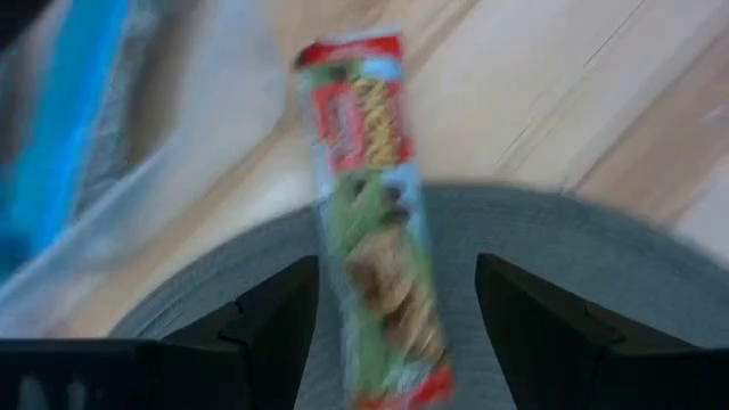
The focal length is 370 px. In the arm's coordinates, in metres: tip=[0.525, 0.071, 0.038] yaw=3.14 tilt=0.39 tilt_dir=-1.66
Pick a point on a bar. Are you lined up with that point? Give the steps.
Bar: pixel (376, 216)
Going straight down, the gripper lands at: (395, 266)
Gap right in the picture ≈ -0.006 m
Gap up in the picture ≈ 0.016 m
Picture right, in the arm's axes = (cos(yaw), sin(yaw)) = (cos(3.14), sin(3.14)) = (-1.000, 0.002)
Picture up, in the arm's axes = (-sin(yaw), cos(yaw)) = (-0.002, -1.000)
Move = gap right × picture right + gap up × picture up = -0.006 × (-1.000, 0.002) + 0.016 × (-0.002, -1.000) = (0.006, -0.016) m
New position = tip + move = (0.525, 0.071) + (0.006, -0.016) = (0.531, 0.055) m
Length of the move = √(0.006² + (-0.016)²) = 0.017 m
Lined up (within 0.02 m)? 0.017 < 0.02, so yes
